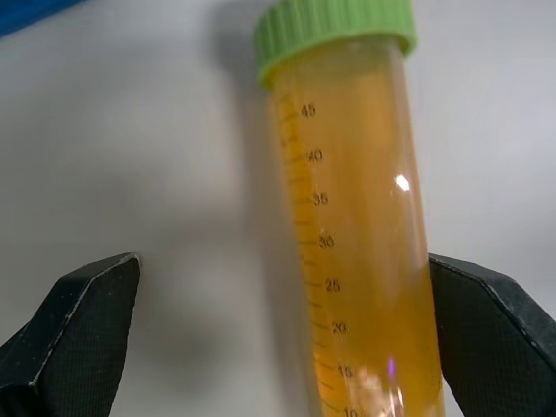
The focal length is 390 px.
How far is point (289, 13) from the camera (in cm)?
8.3
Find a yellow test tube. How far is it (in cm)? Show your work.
Location: (331, 51)
Endpoints: (296, 236), (423, 227)
Span in pixels = sqrt((423 - 296)**2 + (236 - 227)**2) = 127 px
True span ~ 2.8 cm
Depth = focal length * true span / span in pixels = 390 * 2.8 / 127 = 8.6 cm
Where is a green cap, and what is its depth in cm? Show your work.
Location: (303, 22)
Endpoints: (256, 44), (412, 11)
Span in pixels = sqrt((412 - 256)**2 + (44 - 11)**2) = 159 px
True span ~ 3.4 cm
Depth = focal length * true span / span in pixels = 390 * 3.4 / 159 = 8.3 cm
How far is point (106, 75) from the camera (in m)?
0.105
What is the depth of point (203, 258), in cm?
10.6
